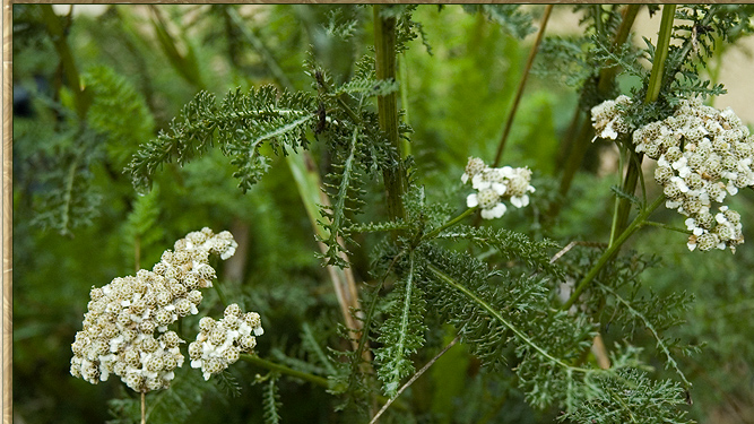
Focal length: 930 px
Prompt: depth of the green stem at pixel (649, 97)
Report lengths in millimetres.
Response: 269 millimetres

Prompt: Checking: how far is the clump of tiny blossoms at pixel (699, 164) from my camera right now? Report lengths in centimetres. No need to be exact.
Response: 25 centimetres

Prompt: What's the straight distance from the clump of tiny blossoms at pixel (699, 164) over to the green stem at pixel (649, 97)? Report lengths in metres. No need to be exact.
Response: 0.03 metres

